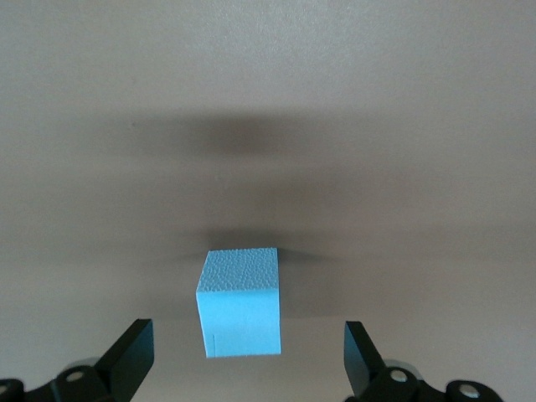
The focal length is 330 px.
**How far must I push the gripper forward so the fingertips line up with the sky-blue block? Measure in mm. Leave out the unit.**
64

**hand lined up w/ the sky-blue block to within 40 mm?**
yep

